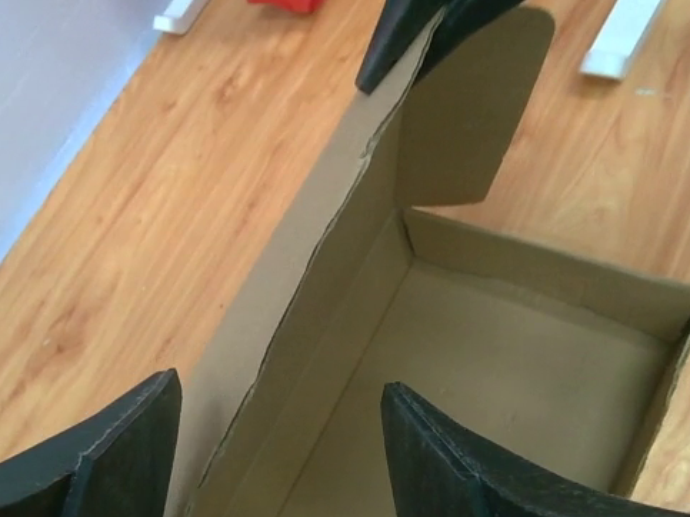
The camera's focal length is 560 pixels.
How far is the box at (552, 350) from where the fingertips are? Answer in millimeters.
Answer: around 282 mm
